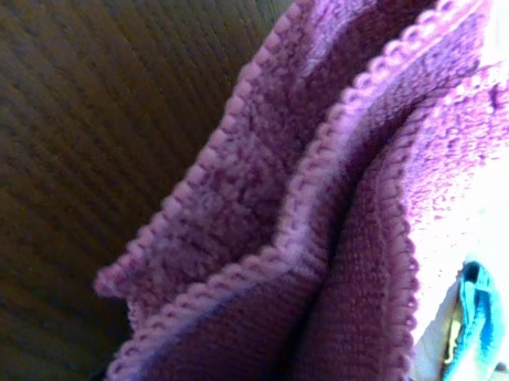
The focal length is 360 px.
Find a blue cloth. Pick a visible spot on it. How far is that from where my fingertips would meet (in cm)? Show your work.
Where the fingertips would meet: pixel (246, 326), depth ≈ 9.5 cm
Blue cloth: pixel (469, 370), depth ≈ 56.8 cm
Ahead = object depth − fingertip depth = 56.8 − 9.5 = 47.3 cm
Right of the fingertips ≈ 35.2 cm
Down from the fingertips ≈ 24.0 cm
Total distance = √(ahead² + right² + down²) = √(47.3² + 35.2² + 24.0²) = 63.7 cm
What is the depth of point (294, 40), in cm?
7.4
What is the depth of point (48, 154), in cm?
6.4
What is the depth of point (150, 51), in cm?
7.4
